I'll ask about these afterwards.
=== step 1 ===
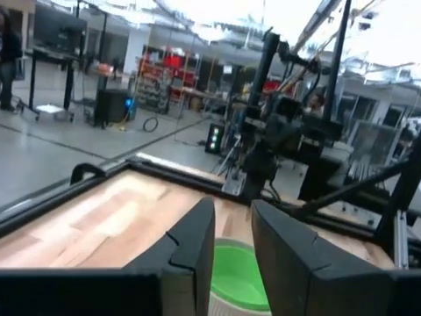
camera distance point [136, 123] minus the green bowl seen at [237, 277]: 3.91 m
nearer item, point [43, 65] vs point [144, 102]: Point [43, 65]
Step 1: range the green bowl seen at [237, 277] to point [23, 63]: 4.36 m
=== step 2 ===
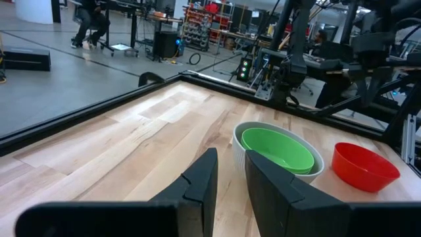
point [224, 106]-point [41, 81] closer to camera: Point [224, 106]
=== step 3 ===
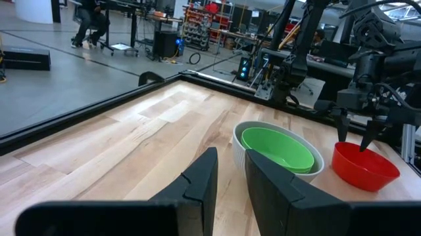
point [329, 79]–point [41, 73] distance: 3.03 m
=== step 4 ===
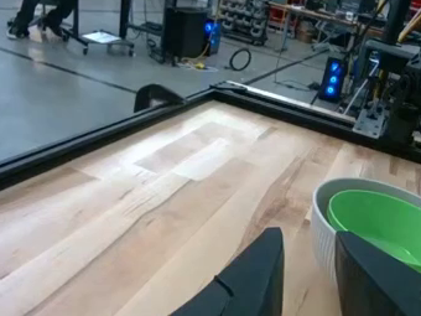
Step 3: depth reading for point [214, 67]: 3.92 m
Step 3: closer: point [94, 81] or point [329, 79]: Point [329, 79]
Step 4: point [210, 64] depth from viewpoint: 4.14 m
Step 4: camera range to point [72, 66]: 3.55 m
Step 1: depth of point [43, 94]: 4.34 m
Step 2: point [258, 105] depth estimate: 0.78 m
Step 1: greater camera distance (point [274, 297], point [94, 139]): Point [94, 139]
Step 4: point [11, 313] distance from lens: 0.30 m
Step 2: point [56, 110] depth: 1.92 m
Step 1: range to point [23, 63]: 3.71 m
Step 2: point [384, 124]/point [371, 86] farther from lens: Point [384, 124]
